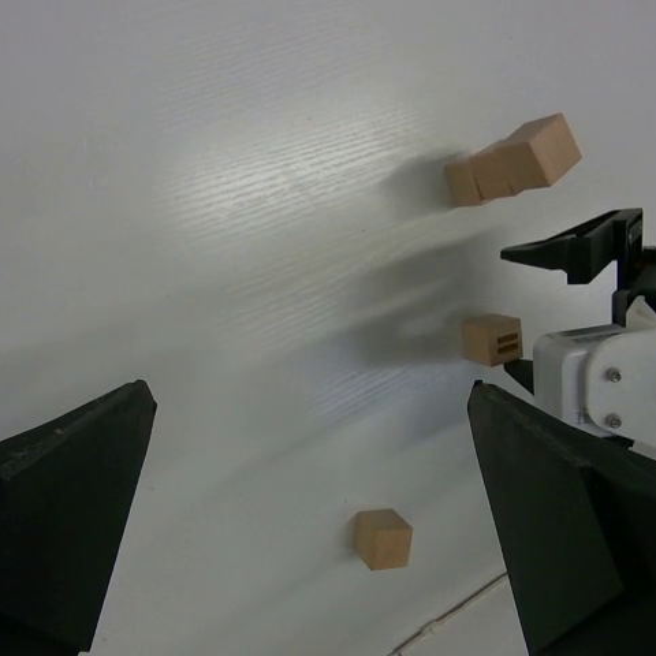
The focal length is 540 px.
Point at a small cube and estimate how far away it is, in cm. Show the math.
Location: (383, 533)
Endpoints: (383, 510), (383, 569)
Span in pixels = 569 - 510 = 59 px
Physical span: about 3.9 cm
Depth = focal length * physical span / span in pixels = 540 * 3.9 / 59 = 35.7 cm
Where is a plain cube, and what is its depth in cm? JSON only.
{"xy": [540, 151], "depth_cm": 29.4}
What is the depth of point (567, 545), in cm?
9.0
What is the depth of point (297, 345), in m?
0.349
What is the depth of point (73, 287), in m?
0.293
